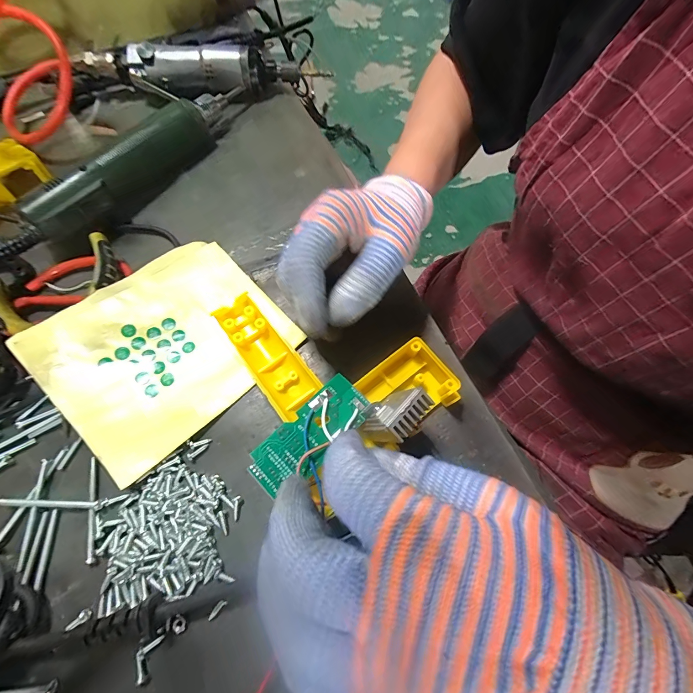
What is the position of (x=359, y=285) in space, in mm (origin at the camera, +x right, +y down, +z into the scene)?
(7, -36, 195)

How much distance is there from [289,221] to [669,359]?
286 mm

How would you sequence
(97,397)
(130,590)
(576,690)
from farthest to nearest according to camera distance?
1. (97,397)
2. (130,590)
3. (576,690)

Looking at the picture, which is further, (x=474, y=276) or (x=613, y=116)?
(x=474, y=276)

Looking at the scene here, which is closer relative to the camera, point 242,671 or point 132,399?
point 242,671

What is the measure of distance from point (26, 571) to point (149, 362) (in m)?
0.137

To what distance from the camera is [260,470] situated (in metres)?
0.184

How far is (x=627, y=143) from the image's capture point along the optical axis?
0.529ft

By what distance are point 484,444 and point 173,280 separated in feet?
0.854

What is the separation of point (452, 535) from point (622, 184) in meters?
0.188

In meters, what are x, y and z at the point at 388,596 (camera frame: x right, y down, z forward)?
(0.013, 0.077, 0.101)

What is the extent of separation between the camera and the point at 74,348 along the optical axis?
0.229m

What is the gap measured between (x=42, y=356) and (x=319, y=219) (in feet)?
0.682

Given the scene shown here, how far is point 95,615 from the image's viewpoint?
0.187 metres

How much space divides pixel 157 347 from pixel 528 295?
28.8 cm

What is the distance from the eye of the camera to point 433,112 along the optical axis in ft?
0.903

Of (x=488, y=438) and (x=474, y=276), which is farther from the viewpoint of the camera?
(x=474, y=276)

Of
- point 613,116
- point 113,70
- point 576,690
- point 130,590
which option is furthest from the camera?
point 113,70

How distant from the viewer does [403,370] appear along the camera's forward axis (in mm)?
234

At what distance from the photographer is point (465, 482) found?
13.3 cm

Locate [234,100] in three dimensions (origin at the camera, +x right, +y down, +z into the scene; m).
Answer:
(-0.123, -0.270, 0.364)

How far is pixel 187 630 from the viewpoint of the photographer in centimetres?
18.5

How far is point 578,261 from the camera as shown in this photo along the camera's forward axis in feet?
0.658
